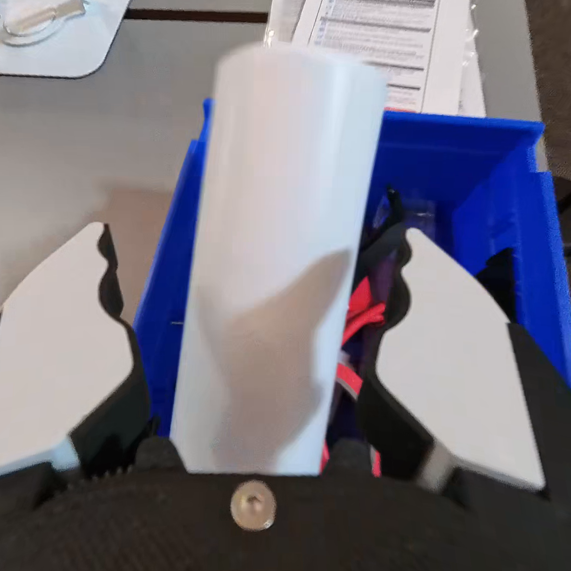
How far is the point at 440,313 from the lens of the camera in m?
0.093

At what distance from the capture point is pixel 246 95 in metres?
0.126

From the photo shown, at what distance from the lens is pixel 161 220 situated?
1.085ft

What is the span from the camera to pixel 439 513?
5.6 cm

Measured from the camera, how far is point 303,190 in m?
0.134

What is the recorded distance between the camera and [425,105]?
35.9 cm

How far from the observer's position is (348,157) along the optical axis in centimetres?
13.5

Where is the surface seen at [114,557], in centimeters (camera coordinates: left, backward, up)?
(2.1, -4.8, -3.2)

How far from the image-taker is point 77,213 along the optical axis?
33.4 cm

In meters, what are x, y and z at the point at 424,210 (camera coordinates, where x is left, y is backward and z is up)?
(-0.113, -0.318, 0.066)

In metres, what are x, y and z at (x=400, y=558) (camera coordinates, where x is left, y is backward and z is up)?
(-0.013, -0.052, -0.032)

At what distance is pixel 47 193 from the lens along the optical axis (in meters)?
0.341
